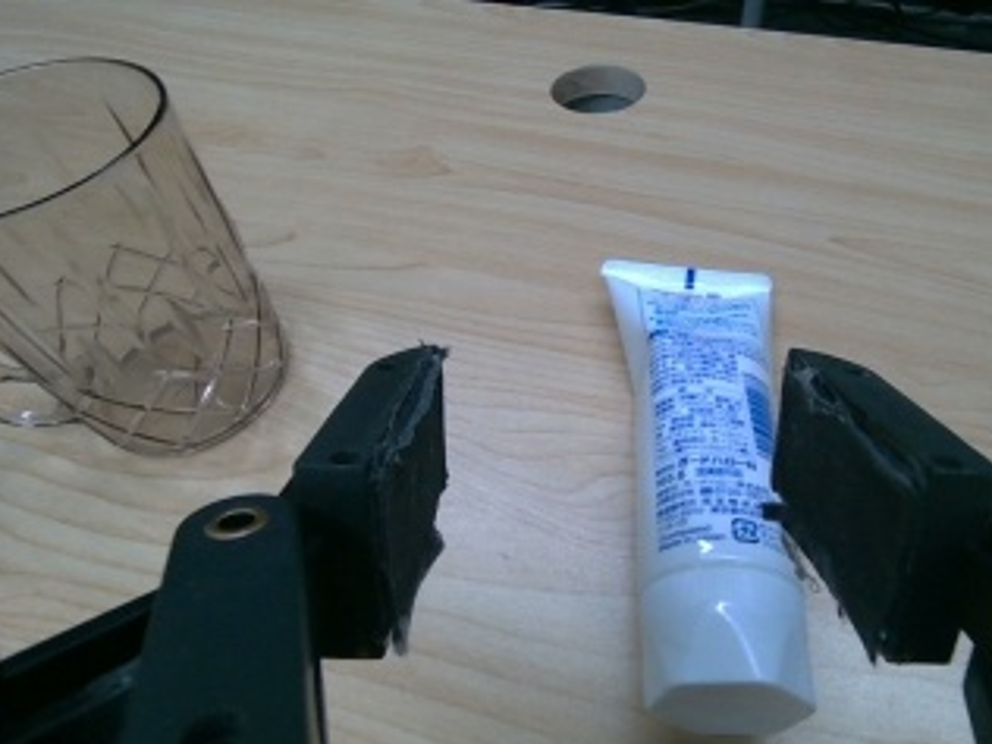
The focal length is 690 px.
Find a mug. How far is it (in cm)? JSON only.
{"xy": [64, 233], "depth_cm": 15.9}
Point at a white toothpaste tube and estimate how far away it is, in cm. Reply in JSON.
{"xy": [729, 685], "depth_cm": 13.9}
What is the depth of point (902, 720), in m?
0.17
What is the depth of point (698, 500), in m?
0.16
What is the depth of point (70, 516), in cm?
21.7
